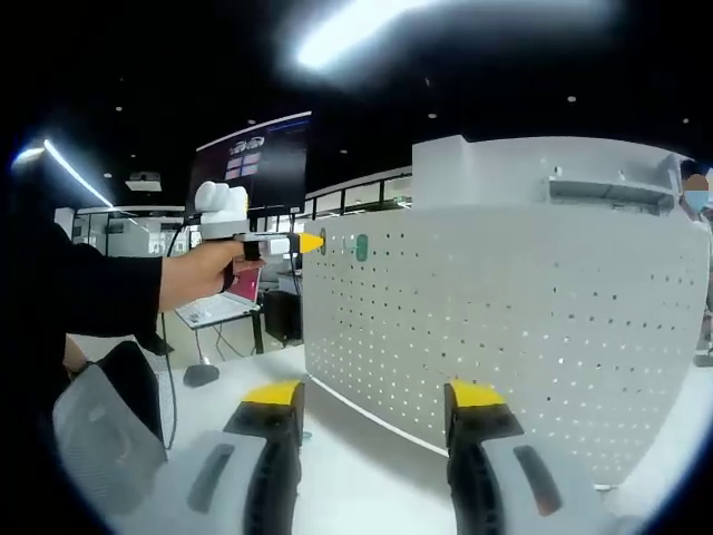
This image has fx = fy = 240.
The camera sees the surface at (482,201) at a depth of 246.1 cm.
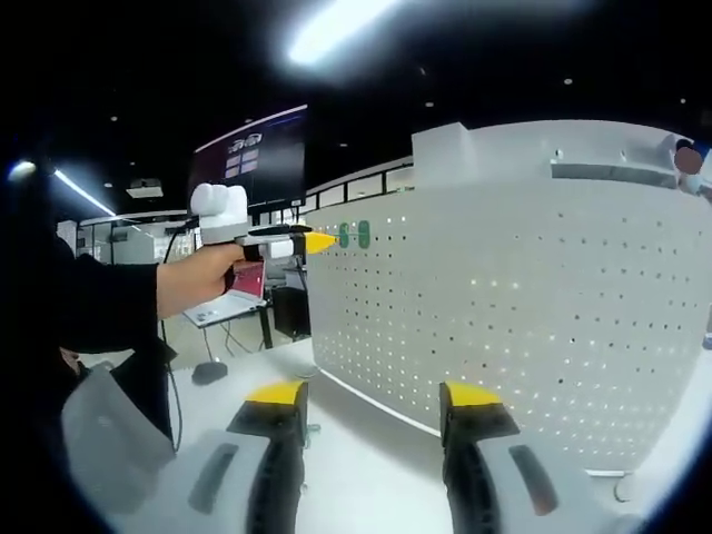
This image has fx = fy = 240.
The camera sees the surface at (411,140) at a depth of 294.1 cm.
